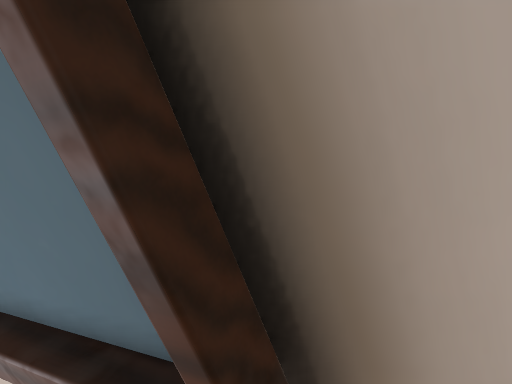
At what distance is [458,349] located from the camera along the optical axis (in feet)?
0.821

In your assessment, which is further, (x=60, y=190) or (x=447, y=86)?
(x=60, y=190)

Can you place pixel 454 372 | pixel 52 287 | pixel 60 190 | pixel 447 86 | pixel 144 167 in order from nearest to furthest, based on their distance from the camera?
pixel 447 86 → pixel 144 167 → pixel 454 372 → pixel 60 190 → pixel 52 287

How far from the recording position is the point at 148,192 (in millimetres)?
207

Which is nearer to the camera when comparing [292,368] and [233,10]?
[233,10]

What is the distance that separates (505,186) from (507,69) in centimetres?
4.9

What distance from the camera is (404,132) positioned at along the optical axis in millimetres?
201

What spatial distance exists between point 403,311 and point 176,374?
18.4 cm

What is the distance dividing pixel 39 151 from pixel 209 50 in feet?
0.460

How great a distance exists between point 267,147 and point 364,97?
0.203 feet

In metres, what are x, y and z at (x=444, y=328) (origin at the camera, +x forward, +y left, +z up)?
(0.247, -0.100, -0.072)

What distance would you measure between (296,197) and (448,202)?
0.078 meters

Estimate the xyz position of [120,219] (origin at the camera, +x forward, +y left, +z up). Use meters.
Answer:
(0.203, 0.059, -0.012)

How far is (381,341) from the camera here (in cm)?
27.8

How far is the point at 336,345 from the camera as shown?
0.303 meters

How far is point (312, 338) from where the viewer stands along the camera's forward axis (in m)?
0.312

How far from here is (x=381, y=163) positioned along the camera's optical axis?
21.5 centimetres

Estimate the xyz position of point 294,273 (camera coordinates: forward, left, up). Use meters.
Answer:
(0.287, -0.024, -0.050)

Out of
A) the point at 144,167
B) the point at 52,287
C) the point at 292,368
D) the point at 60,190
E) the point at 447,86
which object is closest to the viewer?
the point at 447,86

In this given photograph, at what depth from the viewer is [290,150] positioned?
238 millimetres

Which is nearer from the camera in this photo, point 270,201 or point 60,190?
point 270,201

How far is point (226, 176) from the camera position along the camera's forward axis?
0.895 ft

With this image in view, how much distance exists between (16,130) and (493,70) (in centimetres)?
27.2
